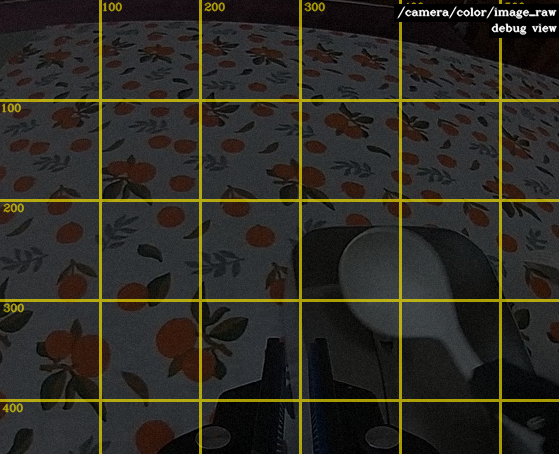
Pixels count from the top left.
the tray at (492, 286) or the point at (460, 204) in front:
The tray at (492, 286).
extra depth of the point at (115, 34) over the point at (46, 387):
340 millimeters.
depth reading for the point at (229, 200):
337 millimeters.
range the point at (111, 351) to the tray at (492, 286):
231 millimeters.
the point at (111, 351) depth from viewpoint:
238 millimeters.
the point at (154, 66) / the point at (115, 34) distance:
139 millimeters.
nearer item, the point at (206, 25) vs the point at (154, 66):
The point at (154, 66).
